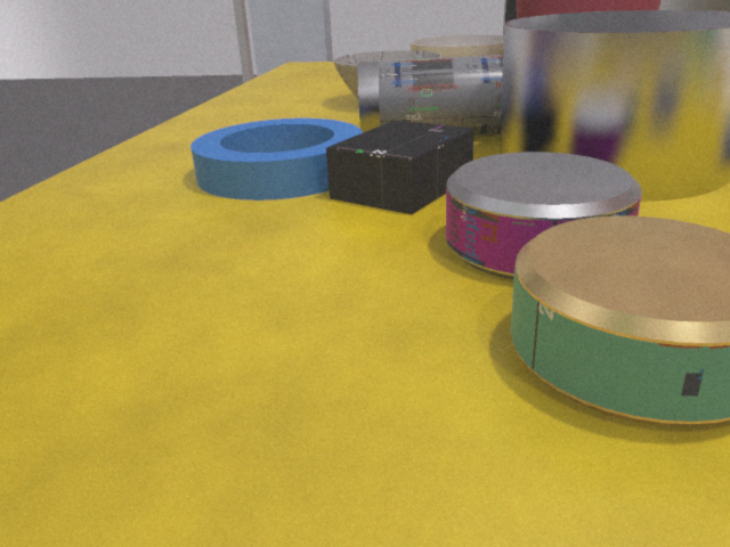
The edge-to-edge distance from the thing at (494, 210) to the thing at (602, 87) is 3.2 cm.
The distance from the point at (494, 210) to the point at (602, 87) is 12.0 cm.
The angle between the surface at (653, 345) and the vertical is 2°.
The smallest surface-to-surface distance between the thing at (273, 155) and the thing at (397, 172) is 0.7 cm.
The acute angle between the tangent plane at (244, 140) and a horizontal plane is 90°.
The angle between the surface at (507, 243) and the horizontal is 90°.
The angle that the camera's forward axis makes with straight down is 63°.
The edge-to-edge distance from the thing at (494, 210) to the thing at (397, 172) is 3.0 cm.
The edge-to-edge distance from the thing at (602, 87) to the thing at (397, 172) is 2.2 cm.
